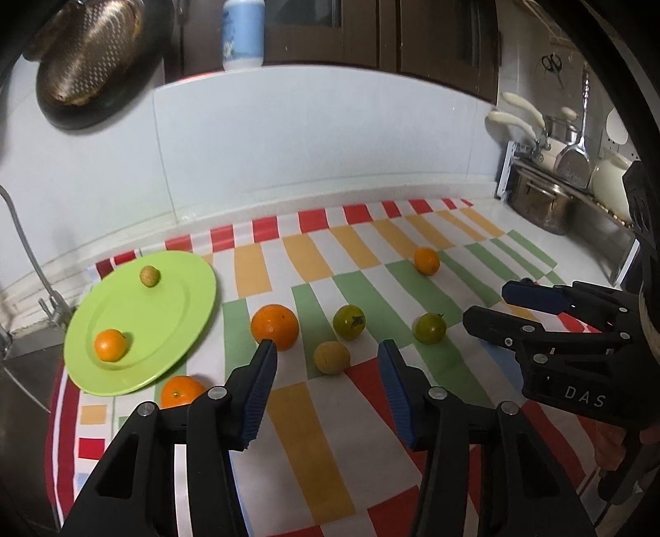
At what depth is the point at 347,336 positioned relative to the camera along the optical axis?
0.213 metres

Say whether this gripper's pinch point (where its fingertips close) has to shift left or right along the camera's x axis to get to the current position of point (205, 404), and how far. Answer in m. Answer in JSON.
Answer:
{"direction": "left", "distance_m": 0.039}

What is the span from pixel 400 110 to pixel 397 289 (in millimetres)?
307

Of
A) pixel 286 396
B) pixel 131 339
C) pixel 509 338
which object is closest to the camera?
pixel 509 338

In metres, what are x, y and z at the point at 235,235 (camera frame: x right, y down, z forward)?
(-0.133, -0.066, 0.346)

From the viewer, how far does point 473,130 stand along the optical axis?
0.411 meters

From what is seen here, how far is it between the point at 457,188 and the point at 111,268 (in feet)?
2.186

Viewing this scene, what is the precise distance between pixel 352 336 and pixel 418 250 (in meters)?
0.144

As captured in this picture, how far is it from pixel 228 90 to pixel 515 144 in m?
0.624

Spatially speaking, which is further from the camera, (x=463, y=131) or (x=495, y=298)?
(x=463, y=131)

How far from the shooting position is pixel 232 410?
7.0 centimetres

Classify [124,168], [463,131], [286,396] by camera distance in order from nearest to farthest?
[286,396], [124,168], [463,131]

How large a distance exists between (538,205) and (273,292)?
586 millimetres

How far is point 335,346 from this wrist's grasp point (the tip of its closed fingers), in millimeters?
62

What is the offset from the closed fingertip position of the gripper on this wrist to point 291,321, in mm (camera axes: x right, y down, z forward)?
(-29, -2, 71)

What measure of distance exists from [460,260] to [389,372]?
279mm

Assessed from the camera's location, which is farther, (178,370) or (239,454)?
(178,370)

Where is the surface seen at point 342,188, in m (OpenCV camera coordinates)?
(0.026, -0.151, 0.394)

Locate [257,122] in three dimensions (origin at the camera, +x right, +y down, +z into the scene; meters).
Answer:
(-0.095, -0.215, 0.286)

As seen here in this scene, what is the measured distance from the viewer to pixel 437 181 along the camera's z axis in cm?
45.0

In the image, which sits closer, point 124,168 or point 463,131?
point 124,168

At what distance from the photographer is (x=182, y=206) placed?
315mm

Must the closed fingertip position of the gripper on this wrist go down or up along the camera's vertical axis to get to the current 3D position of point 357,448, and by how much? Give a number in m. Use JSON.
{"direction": "down", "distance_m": 0.080}

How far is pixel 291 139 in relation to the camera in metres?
0.321

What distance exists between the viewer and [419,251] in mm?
286

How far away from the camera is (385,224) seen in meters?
0.388

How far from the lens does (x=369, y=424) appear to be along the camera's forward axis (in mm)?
159
